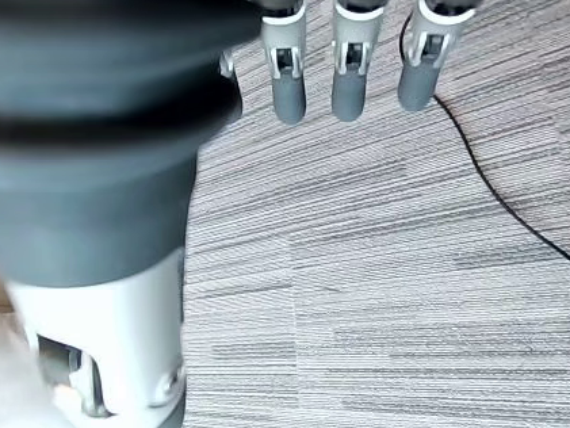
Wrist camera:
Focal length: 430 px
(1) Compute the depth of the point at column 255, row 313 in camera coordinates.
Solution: 33.2 in
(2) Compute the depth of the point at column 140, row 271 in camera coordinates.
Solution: 2.5 in
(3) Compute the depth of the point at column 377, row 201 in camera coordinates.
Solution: 28.6 in
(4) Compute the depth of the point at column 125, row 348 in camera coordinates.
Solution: 2.8 in
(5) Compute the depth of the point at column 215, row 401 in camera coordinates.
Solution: 34.4 in
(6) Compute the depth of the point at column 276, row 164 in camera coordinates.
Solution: 33.6 in
